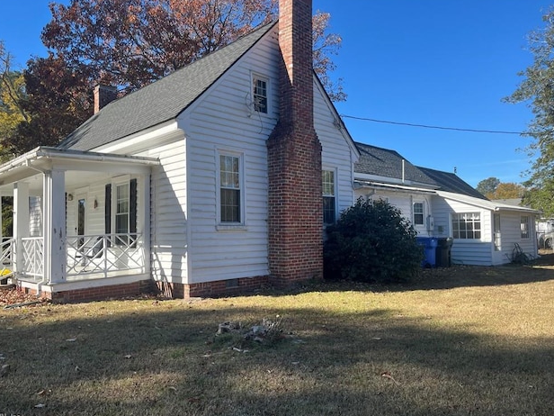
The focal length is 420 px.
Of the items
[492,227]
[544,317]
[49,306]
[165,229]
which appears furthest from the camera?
[492,227]

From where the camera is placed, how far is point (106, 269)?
9.42 meters

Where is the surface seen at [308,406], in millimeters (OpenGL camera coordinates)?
(269, -1672, -3584)

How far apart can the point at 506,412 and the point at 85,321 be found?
6.05 meters

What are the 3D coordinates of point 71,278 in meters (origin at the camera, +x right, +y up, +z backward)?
(-4.62, -1.59, -9.54)

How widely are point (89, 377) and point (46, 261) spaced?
216 inches

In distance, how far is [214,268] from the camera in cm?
976

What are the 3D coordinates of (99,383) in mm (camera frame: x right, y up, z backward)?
(-1729, -1703, -4132)

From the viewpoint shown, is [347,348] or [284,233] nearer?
[347,348]

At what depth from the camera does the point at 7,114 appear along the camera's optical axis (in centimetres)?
2890

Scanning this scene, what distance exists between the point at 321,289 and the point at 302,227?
1664mm

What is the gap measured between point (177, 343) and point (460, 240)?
15608mm

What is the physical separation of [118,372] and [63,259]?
202 inches

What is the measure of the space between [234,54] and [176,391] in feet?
29.9

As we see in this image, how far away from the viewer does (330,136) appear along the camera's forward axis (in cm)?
1302

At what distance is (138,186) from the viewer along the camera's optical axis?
1064cm

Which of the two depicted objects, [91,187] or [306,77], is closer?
[306,77]

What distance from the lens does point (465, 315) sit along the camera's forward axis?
721 centimetres

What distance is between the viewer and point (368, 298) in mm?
9231

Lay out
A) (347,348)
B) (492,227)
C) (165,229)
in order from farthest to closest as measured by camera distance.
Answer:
1. (492,227)
2. (165,229)
3. (347,348)

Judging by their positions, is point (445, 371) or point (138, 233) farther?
point (138, 233)

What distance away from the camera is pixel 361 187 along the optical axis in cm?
1457

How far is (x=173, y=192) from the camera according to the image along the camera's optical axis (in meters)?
9.65
